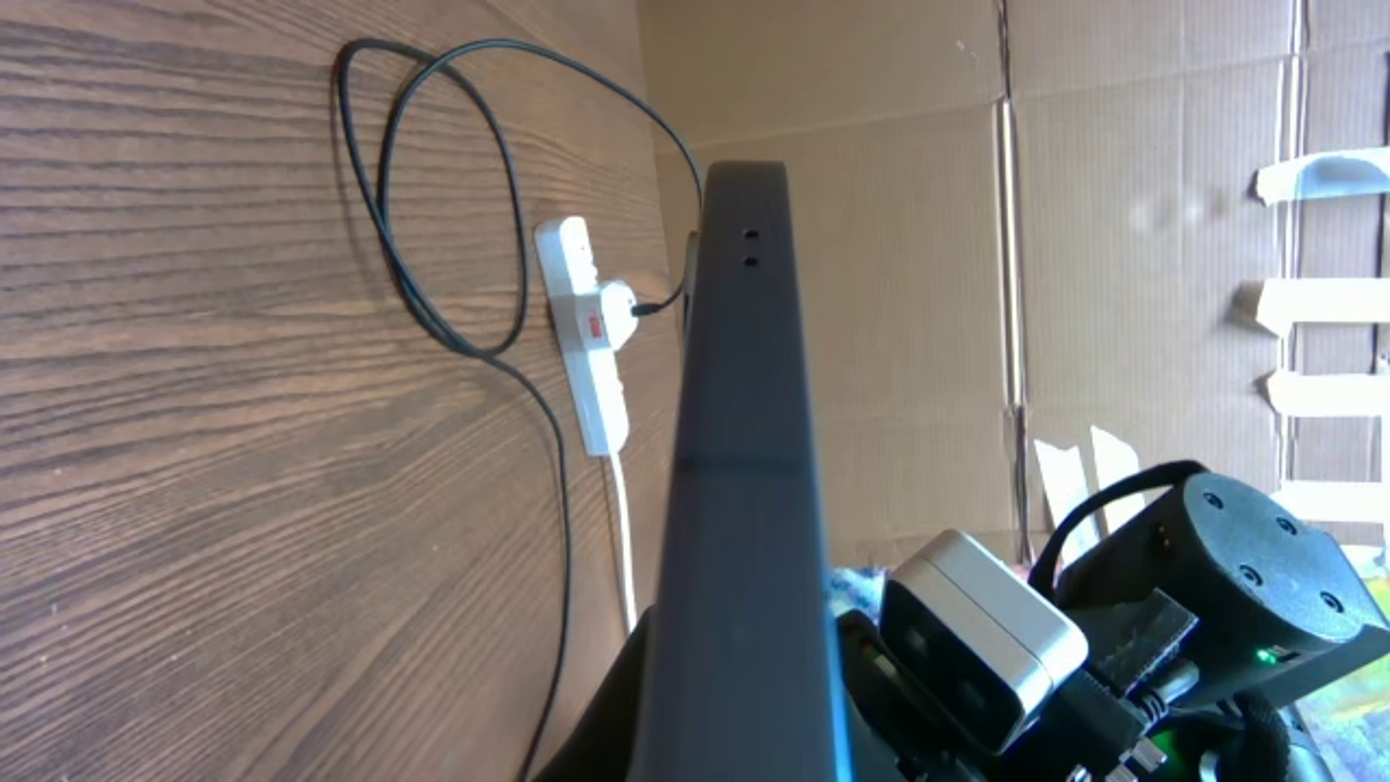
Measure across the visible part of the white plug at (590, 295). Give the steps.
True size: about 20.2 cm
Opposite edges: (572, 218), (625, 437)
Size in the image = sqrt((625 - 572)^2 + (437 - 218)^2) = 225 px
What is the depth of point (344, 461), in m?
0.337
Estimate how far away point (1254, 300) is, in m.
0.825
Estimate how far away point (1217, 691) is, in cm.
21.3
